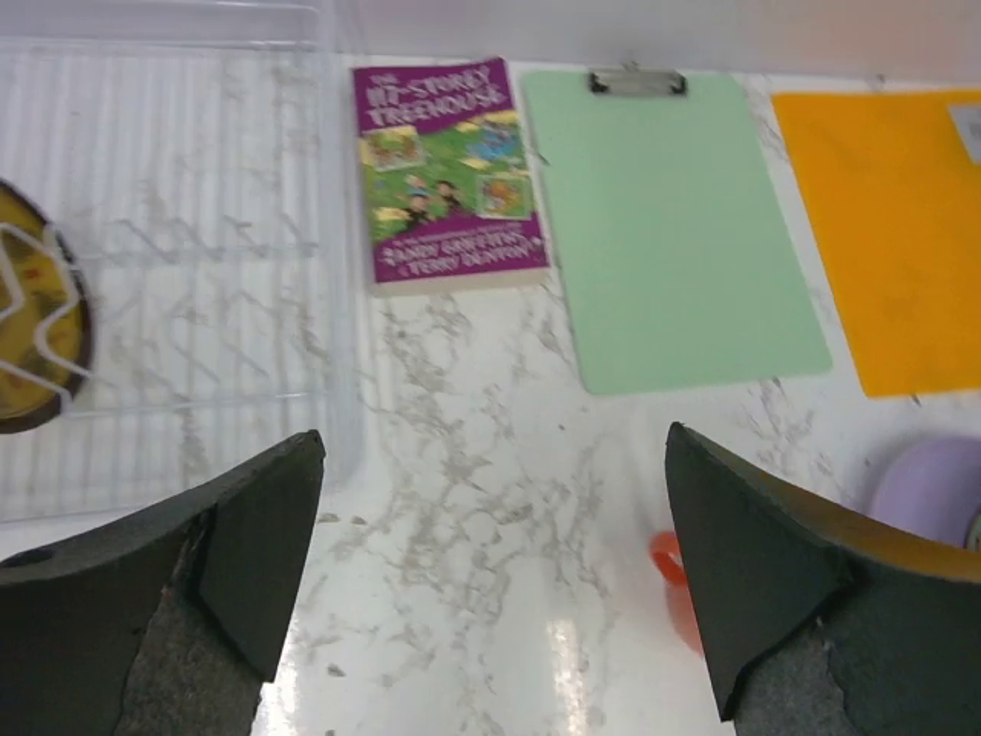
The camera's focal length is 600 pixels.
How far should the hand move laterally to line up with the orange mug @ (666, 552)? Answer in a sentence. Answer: Laterally, the orange mug @ (666, 552) lies away from the gripper tips by 9.8 centimeters right.
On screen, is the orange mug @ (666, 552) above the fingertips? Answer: No.
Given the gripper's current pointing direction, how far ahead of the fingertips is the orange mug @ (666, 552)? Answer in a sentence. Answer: Ignoring sideways offset, the orange mug @ (666, 552) is ahead of the fingertips along the gripper's pointing direction by 5.8 centimeters.
